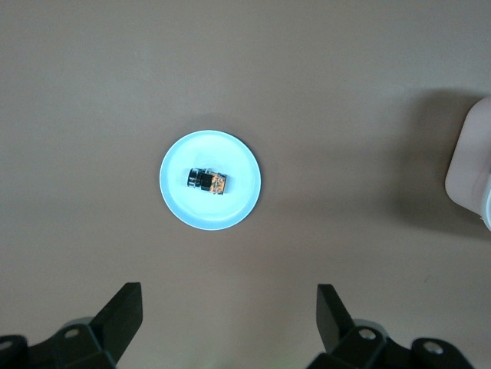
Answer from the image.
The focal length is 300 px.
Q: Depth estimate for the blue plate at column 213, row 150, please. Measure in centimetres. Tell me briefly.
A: It's about 55 centimeters away.
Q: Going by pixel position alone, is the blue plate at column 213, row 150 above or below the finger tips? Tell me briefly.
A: The blue plate at column 213, row 150 appears above the finger tips in the picture.
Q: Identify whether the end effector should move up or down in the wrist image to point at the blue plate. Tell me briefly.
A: Up in the wrist-cam view.
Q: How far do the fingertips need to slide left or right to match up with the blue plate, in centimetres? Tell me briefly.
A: 5 centimeters left, more or less.
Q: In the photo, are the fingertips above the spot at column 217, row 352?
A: Yes.
